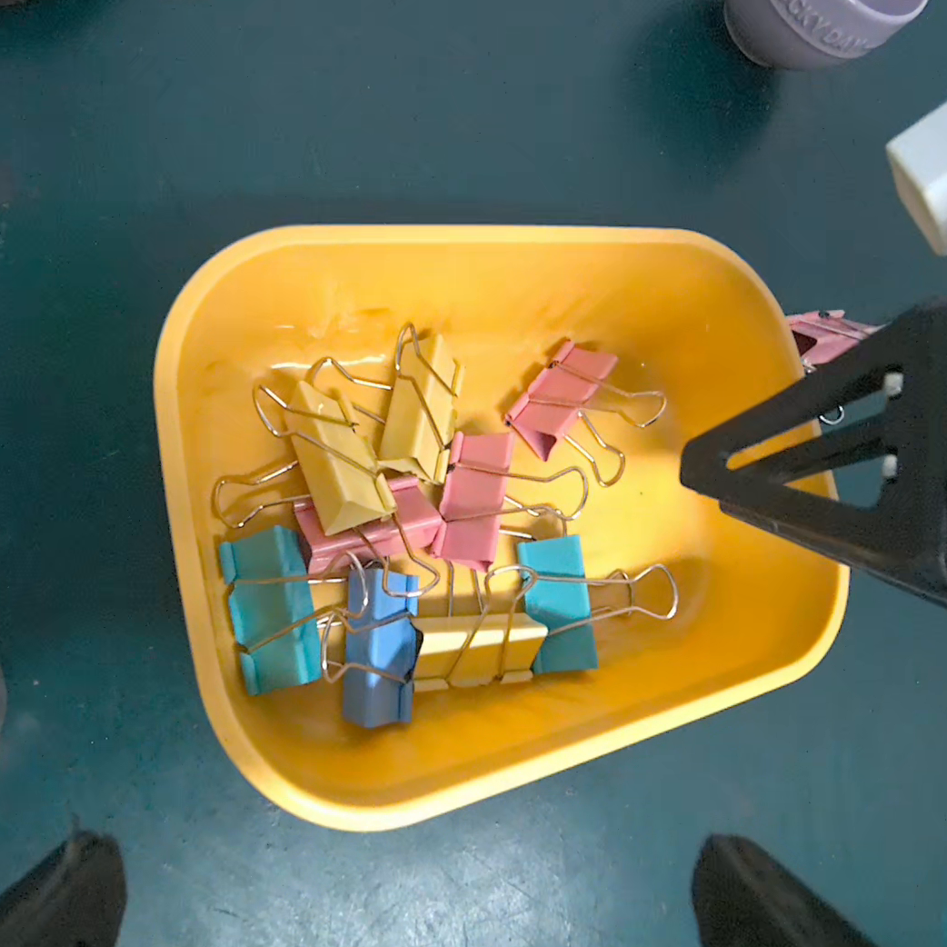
Fingertips to the binder clips at x=398, y=536: how far? Reply in plain English.
I'd put it at 13.6 cm.
